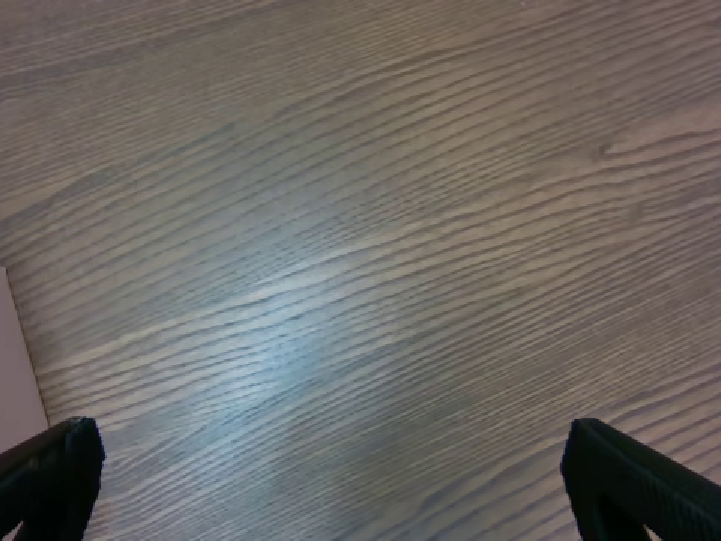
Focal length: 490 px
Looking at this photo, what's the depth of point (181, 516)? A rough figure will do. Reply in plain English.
Along the camera's viewing axis, point (181, 516) is 29 cm out.
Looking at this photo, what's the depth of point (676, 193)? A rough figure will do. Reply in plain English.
Along the camera's viewing axis, point (676, 193) is 37 cm out.
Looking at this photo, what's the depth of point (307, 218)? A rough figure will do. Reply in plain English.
Along the camera's viewing axis, point (307, 218) is 34 cm out.
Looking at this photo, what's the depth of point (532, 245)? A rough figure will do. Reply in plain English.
Along the camera's viewing axis, point (532, 245) is 35 cm out.
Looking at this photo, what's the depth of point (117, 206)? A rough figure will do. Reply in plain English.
Along the camera's viewing axis, point (117, 206) is 33 cm out.
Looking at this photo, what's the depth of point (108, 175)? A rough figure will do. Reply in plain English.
Along the camera's viewing axis, point (108, 175) is 34 cm out.
